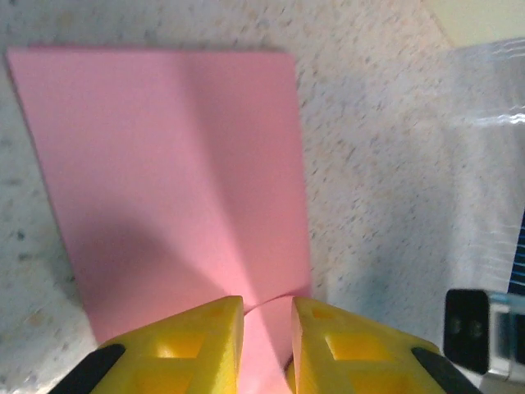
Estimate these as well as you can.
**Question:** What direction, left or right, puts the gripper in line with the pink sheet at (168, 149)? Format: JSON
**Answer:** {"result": "left"}

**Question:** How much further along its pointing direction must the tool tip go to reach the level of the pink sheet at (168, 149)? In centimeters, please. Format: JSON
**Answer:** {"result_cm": 3.2}

